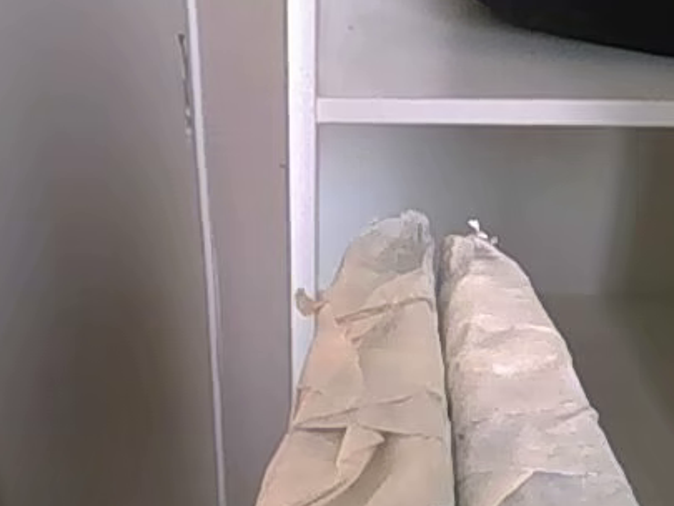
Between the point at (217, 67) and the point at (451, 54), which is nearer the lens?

the point at (217, 67)

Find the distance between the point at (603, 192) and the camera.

about 124.0 centimeters

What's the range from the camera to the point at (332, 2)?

about 87.4 centimeters

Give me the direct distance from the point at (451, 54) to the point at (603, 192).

about 51.0 centimeters

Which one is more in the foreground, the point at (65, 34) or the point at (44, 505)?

the point at (65, 34)

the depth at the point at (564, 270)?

about 129.0 centimeters

